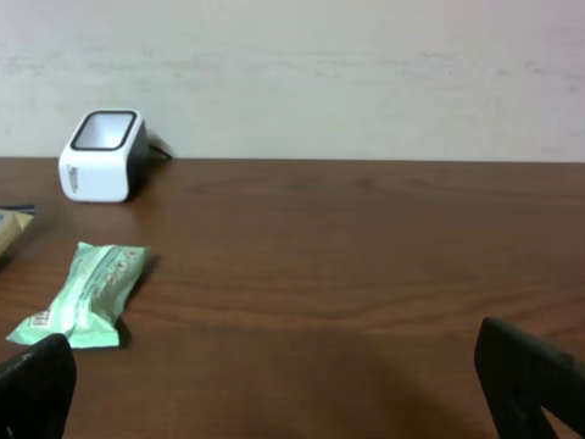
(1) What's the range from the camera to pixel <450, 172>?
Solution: Around 56.3 centimetres.
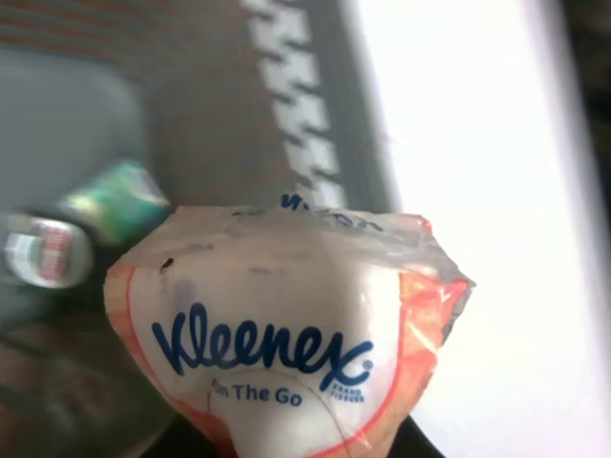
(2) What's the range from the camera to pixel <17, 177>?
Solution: Around 35.0 centimetres.
